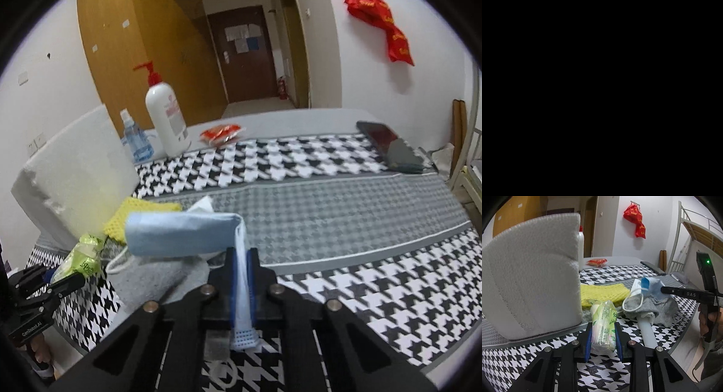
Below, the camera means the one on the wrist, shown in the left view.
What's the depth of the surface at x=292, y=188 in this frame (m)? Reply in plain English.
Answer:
The camera is separated from the surface at x=292, y=188 by 0.209 metres.
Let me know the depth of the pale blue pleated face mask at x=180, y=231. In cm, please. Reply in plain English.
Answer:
In camera coordinates, the pale blue pleated face mask at x=180, y=231 has a depth of 12.1 centimetres.
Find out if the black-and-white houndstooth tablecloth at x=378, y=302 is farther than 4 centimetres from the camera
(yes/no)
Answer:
yes
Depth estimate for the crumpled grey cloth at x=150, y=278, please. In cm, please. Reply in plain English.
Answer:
Relative to the camera, the crumpled grey cloth at x=150, y=278 sits at a depth of 12.2 centimetres.
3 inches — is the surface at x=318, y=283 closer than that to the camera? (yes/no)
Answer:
no
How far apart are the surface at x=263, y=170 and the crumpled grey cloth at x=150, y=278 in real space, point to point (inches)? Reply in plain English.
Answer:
The estimated distance from the crumpled grey cloth at x=150, y=278 to the surface at x=263, y=170 is 7.3 inches.
